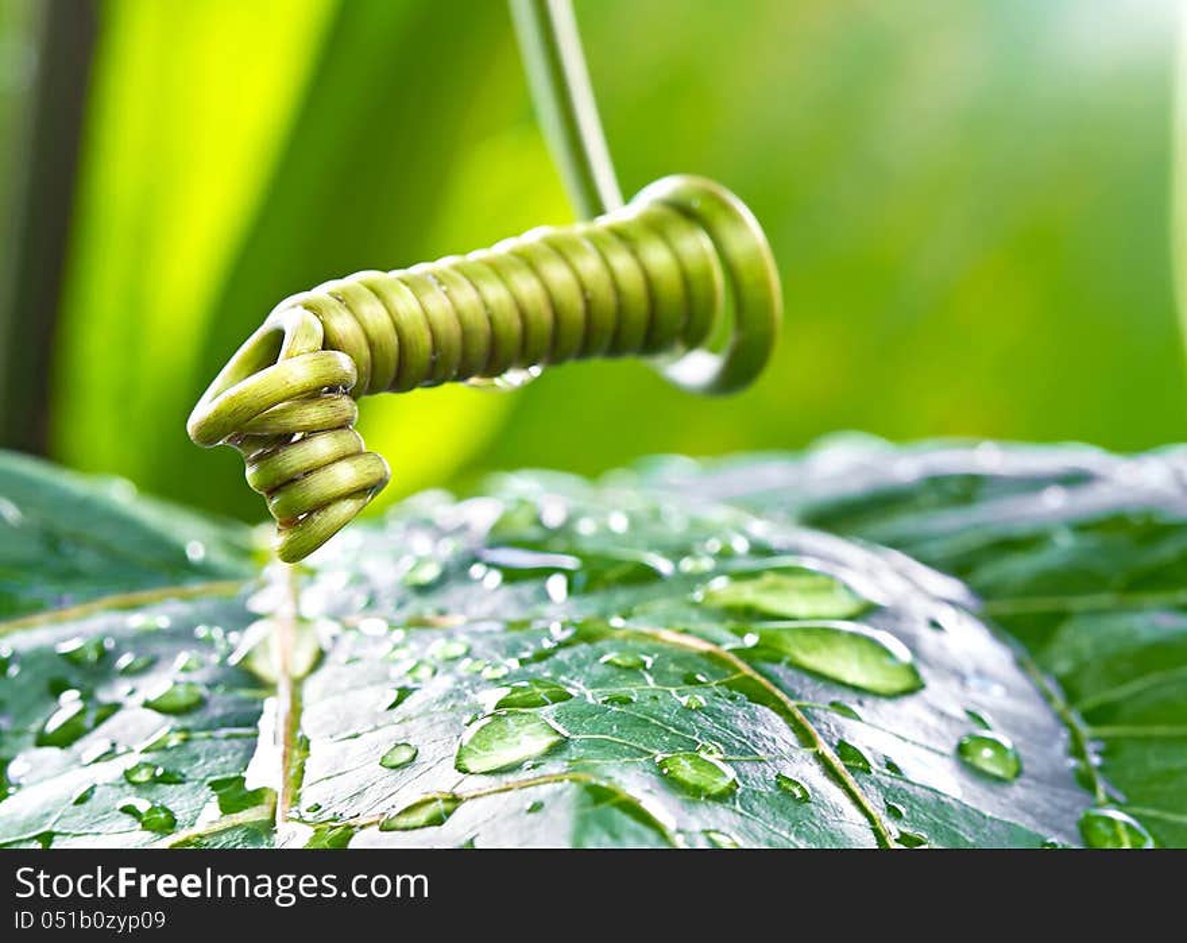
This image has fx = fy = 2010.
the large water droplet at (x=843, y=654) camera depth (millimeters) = 90
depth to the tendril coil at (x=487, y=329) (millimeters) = 83
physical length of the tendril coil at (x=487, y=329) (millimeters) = 25
